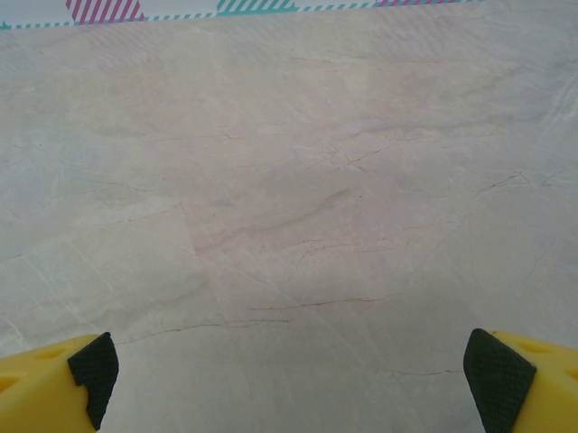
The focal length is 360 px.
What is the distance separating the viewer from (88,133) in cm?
26.7

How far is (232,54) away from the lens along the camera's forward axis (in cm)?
32.1

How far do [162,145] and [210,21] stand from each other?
19.3 cm

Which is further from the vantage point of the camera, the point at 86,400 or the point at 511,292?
the point at 511,292

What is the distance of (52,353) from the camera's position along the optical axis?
0.079 meters

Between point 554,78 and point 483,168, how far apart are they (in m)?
0.119

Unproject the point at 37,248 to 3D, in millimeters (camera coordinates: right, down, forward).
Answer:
(-144, 18, 204)

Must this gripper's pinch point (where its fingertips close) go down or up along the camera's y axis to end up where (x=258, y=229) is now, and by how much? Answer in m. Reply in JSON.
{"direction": "up", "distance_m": 0.028}

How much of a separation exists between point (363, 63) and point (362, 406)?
25.7cm

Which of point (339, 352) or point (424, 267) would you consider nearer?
point (339, 352)

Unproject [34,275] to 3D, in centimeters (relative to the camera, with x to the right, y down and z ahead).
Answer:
(-13.7, 3.2, 19.3)

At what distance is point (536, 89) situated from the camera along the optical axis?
255mm

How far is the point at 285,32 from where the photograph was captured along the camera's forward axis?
0.338m

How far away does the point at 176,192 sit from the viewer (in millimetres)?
222

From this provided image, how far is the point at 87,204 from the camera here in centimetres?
22.2

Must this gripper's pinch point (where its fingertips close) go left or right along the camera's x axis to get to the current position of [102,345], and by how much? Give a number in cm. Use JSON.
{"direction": "left", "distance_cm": 4.6}

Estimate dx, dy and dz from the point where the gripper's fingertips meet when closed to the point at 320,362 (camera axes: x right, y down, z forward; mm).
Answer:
(14, 28, 61)

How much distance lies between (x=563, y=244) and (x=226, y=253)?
174mm

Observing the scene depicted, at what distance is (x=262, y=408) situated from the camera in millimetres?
145

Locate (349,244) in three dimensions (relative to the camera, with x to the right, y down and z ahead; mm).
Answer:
(35, 14, 189)

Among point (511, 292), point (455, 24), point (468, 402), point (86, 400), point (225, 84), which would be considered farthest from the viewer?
point (455, 24)

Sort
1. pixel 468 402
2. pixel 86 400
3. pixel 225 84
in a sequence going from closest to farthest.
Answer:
pixel 86 400, pixel 468 402, pixel 225 84

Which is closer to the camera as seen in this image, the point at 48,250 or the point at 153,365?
the point at 153,365

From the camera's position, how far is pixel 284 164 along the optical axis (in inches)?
9.04

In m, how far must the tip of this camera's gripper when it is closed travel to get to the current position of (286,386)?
0.067

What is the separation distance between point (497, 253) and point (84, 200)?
0.793 ft

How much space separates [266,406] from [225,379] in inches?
0.84
